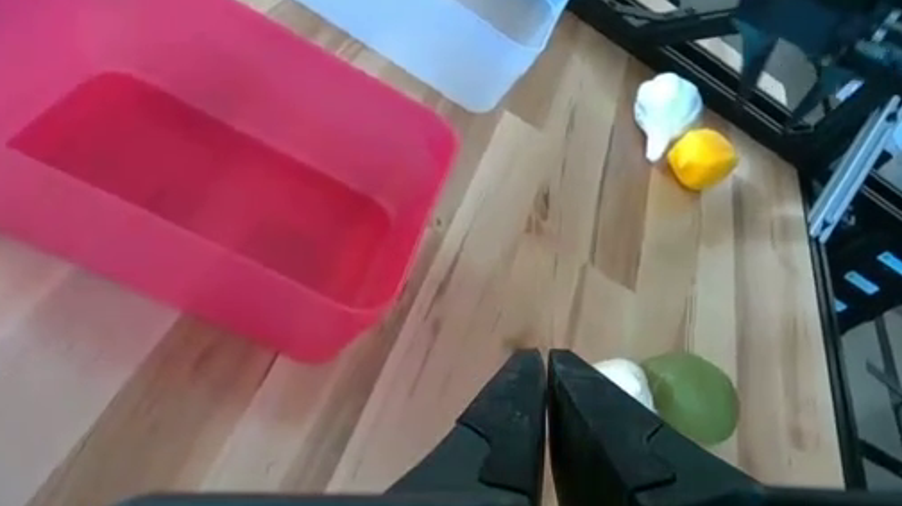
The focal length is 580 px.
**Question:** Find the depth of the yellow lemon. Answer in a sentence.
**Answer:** The camera is 468 mm from the yellow lemon.

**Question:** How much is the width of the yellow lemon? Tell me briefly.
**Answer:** Around 50 mm across.

